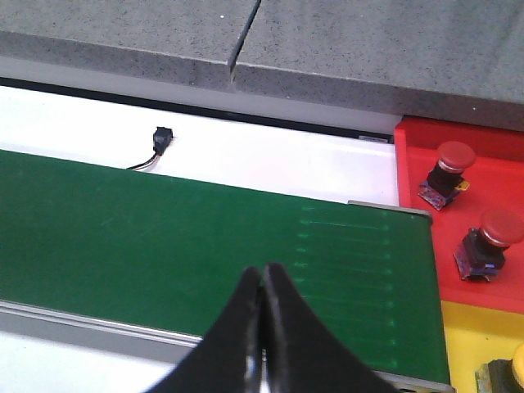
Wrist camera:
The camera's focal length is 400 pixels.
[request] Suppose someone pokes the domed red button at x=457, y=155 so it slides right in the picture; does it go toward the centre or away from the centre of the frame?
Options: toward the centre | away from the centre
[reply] away from the centre
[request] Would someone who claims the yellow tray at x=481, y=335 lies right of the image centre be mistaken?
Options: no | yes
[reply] no
